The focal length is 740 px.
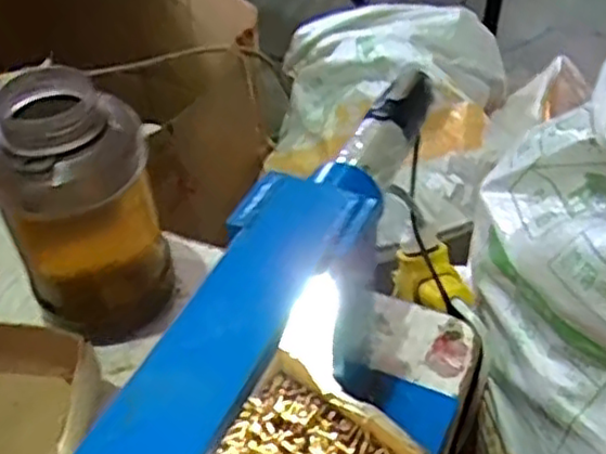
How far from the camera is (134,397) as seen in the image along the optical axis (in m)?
0.330

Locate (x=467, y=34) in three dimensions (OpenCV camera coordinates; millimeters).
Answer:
(255, -298, 1145)

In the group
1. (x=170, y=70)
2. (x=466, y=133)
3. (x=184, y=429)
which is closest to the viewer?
(x=184, y=429)

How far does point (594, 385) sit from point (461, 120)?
1.992ft

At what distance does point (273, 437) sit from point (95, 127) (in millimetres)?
229

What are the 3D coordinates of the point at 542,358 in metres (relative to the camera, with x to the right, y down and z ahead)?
(0.174, 0.095, 0.531)

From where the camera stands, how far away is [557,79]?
1251 millimetres

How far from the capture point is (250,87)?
113.8 centimetres

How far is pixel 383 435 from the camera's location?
1.450 ft

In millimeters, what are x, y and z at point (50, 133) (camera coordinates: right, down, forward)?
(-157, -58, 473)

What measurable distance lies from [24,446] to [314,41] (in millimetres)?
912

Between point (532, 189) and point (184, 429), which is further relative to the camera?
point (532, 189)

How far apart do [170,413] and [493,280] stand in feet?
1.092

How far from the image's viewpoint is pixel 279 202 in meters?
0.424

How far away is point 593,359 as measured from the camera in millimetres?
494

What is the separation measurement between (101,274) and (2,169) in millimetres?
112

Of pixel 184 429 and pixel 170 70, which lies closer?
pixel 184 429

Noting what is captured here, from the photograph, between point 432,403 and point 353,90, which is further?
point 353,90

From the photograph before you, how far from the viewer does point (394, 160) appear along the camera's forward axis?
492mm

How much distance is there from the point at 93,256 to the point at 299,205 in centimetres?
19.5

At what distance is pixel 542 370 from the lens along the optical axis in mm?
529

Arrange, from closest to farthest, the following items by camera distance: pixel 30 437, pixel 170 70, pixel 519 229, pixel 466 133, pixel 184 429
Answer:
1. pixel 184 429
2. pixel 30 437
3. pixel 519 229
4. pixel 466 133
5. pixel 170 70

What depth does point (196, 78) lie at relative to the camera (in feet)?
4.700
